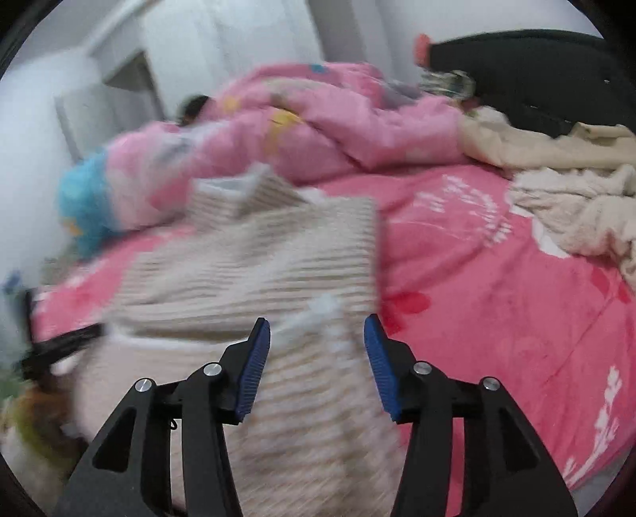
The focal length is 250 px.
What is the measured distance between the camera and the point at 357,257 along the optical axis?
22.8 cm

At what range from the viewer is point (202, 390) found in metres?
0.06

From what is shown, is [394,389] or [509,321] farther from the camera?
[509,321]

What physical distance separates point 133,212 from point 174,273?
1.511 ft

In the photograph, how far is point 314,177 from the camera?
0.49m

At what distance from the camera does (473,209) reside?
0.30m

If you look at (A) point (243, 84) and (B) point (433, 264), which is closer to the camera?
(B) point (433, 264)

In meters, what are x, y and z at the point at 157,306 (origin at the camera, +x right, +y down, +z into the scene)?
(-0.187, 0.052, 0.244)

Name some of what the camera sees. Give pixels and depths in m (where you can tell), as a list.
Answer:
- sweater [258, 259]: 0.265 m
- headboard [537, 72]
- duvet [318, 131]: 0.452 m
- cream garment [576, 207]
- bedsheet [497, 298]: 0.186 m

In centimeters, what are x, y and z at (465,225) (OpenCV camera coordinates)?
(20.1, -5.0, 27.9)

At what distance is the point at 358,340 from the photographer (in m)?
0.17

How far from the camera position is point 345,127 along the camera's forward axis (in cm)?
41.7

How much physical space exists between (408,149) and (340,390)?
43.2cm

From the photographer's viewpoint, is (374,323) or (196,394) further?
(374,323)

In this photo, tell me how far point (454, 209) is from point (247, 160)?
1.362ft

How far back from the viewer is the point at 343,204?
0.29 metres

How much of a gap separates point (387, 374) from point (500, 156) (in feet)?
1.59

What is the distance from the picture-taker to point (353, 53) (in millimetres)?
1945
